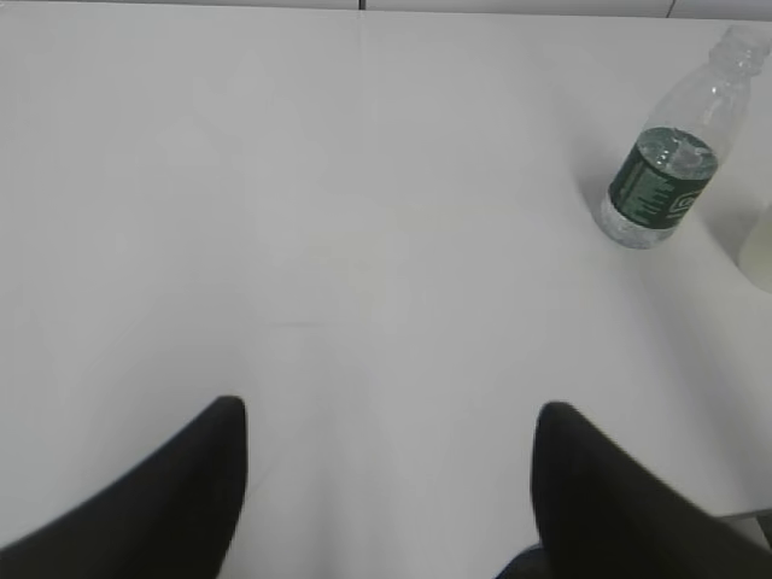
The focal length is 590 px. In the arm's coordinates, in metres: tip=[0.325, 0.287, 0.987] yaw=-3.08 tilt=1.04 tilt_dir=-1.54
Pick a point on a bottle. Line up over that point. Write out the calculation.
Bottle: pixel (666, 169)
Going straight down, the gripper lands: below the picture
Error right in the picture: about 0.195 m
Error up in the picture: about 0.259 m
Picture right, in the arm's axes = (cos(yaw), sin(yaw)) = (cos(-3.08), sin(-3.08)) = (-0.998, -0.062)
Picture up, in the arm's axes = (-sin(yaw), cos(yaw)) = (0.062, -0.998)
Move = error right * picture right + error up * picture up = 0.195 * (-0.998, -0.062) + 0.259 * (0.062, -0.998) = (-0.179, -0.271) m
Goal = tip + move = (0.325, 0.287) + (-0.179, -0.271) = (0.146, 0.016) m
Distance to move = sqrt((-0.179)^2 + (-0.271)^2) = 0.325 m
Lined up before the move (within 0.02 m)? 0.325 >= 0.02, so no
